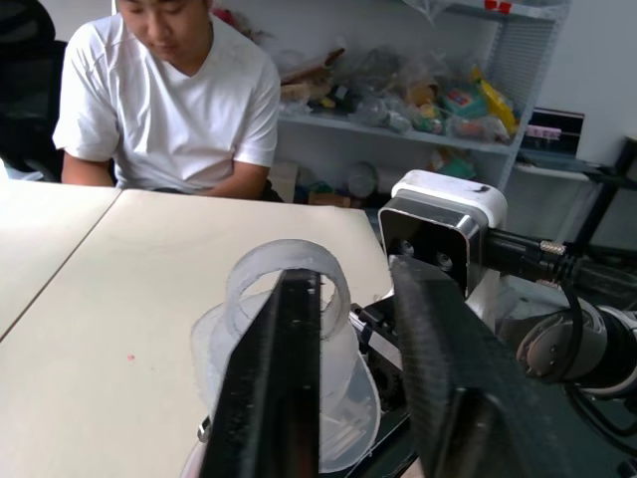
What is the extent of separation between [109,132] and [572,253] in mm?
885

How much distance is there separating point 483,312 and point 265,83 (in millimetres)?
804

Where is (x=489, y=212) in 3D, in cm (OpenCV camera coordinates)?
(6.1, -1.0, 14.0)

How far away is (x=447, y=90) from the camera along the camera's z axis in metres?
1.60

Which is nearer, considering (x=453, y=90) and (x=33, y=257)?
(x=33, y=257)

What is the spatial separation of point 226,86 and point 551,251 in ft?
2.67

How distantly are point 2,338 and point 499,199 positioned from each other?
0.39m

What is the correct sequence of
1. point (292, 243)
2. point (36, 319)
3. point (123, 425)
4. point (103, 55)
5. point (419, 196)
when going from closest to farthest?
point (292, 243)
point (419, 196)
point (123, 425)
point (36, 319)
point (103, 55)

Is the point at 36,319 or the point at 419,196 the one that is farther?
the point at 36,319

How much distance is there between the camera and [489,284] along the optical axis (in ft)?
0.52

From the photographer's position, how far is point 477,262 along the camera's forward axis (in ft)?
0.47

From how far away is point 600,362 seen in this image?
247 millimetres

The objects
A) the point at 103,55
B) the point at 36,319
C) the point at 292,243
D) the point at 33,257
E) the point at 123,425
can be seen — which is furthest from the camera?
the point at 103,55

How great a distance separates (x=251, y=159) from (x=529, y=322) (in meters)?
0.76

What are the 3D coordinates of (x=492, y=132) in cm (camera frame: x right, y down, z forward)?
(68.3, -42.6, 153.9)

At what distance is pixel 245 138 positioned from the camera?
883mm

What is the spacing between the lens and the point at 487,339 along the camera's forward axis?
0.220 ft

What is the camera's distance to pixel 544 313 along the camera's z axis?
0.23 metres

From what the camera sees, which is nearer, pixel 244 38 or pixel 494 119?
pixel 244 38

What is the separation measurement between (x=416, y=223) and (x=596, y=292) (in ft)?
0.21

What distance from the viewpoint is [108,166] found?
0.85m

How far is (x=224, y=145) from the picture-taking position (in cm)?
86.0

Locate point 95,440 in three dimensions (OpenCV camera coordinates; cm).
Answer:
(-15.0, 13.5, 26.0)
